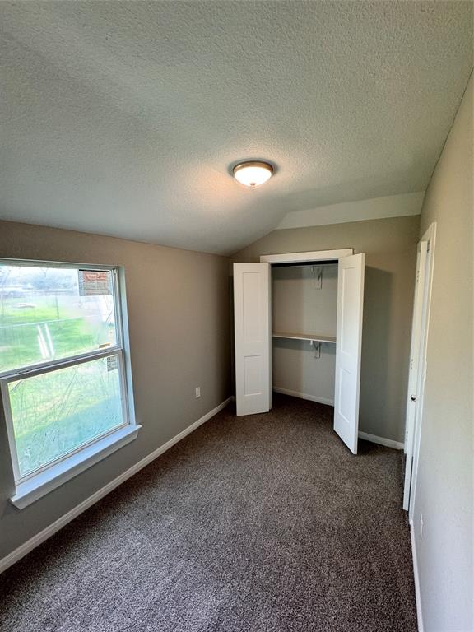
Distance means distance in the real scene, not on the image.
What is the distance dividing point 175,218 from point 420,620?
9.35 ft

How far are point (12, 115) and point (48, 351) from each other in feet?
4.71

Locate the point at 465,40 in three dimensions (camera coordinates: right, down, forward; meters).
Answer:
(0.71, -0.86, 0.82)

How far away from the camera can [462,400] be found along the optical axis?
0.89 metres

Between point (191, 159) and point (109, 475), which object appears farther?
point (109, 475)

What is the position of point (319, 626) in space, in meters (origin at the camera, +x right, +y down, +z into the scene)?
(0.41, 1.54, 1.31)

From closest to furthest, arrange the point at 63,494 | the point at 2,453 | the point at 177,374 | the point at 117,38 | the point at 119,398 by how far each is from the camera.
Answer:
the point at 117,38 → the point at 2,453 → the point at 63,494 → the point at 119,398 → the point at 177,374

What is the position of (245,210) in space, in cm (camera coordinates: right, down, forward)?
(8, -100, 248)

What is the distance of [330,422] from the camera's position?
10.6ft

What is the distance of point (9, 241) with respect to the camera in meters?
1.62

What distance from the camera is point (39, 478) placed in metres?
1.80

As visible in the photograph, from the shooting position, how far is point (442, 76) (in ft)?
3.16

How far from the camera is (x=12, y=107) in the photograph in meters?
0.98

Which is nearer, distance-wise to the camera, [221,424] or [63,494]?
[63,494]

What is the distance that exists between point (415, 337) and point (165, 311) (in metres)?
2.29

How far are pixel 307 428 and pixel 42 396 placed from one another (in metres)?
2.66

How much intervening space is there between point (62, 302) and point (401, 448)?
3.45 m

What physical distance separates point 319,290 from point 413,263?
1.21 metres

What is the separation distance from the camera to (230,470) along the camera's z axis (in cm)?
246

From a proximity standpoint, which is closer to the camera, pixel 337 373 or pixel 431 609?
pixel 431 609

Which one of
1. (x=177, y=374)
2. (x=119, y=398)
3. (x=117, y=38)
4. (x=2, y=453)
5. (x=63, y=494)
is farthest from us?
(x=177, y=374)

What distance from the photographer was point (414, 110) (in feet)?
3.79

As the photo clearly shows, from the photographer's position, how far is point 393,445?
109 inches
